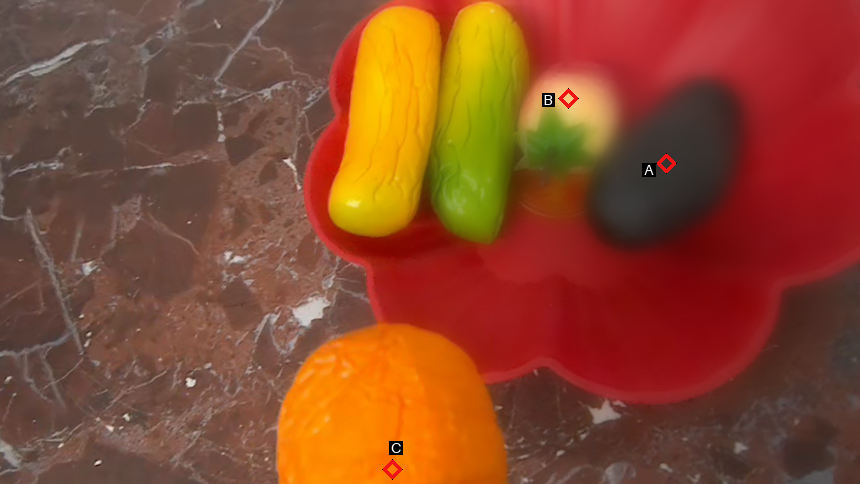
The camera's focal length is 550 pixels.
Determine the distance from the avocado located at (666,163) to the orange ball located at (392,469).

7.5 inches

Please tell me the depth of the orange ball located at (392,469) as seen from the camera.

3.2 inches

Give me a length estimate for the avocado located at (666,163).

3.4 inches

